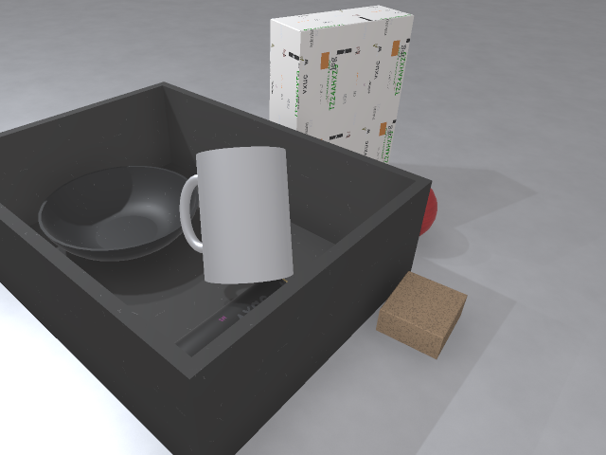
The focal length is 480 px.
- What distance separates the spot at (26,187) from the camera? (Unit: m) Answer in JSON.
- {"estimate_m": 0.548}
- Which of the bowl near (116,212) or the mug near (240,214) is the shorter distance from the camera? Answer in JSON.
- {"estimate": "mug"}
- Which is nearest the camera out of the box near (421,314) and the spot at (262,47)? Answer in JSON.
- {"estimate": "box near (421,314)"}
